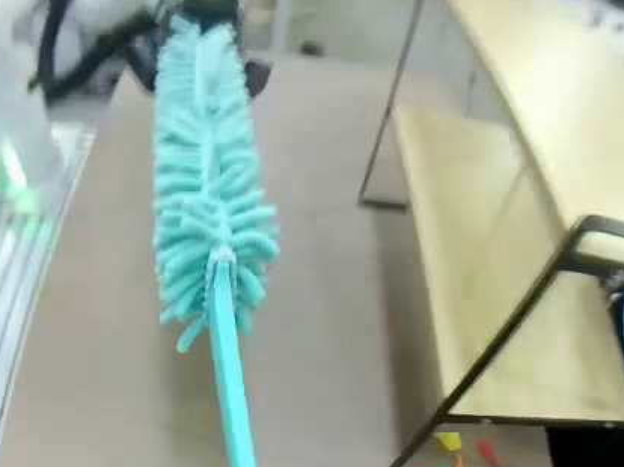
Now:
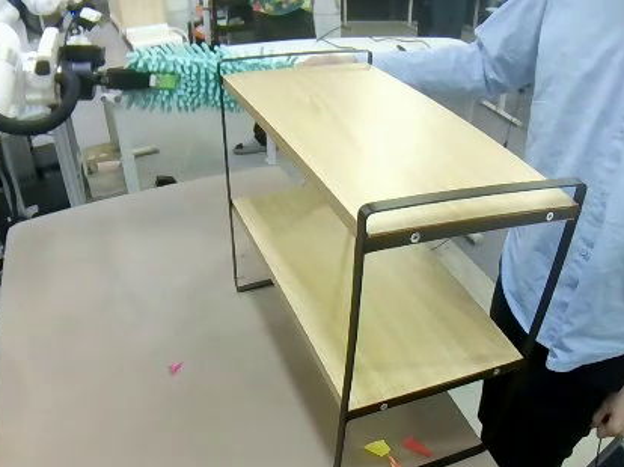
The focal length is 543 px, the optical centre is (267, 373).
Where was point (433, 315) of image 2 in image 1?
[570, 333]
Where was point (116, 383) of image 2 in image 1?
hidden
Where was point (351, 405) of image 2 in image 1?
[454, 409]
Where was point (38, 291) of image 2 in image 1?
[142, 132]
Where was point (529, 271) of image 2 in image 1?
out of view
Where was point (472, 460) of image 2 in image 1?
out of view
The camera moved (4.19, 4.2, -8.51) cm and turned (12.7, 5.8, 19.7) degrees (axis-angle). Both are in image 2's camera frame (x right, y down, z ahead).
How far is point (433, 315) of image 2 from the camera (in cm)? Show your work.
Same point in image 1: (570, 333)
Lens distortion: too large to triangulate
Depth ≈ 55.4 cm
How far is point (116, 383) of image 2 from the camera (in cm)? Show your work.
Same point in image 1: hidden, so can't triangulate
Depth ≈ 72.5 cm
